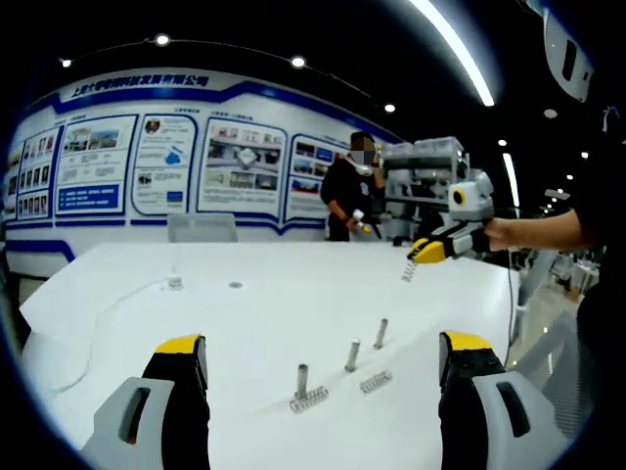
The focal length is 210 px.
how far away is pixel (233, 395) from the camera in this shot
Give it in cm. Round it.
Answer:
approx. 19 cm
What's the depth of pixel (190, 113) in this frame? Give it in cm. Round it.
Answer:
approx. 156 cm
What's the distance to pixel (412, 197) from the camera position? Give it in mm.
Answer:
approx. 2269 mm
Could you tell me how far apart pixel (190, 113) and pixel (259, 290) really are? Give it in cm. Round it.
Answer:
approx. 215 cm
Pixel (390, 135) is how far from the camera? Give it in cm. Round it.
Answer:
approx. 318 cm
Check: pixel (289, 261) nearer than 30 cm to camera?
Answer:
no
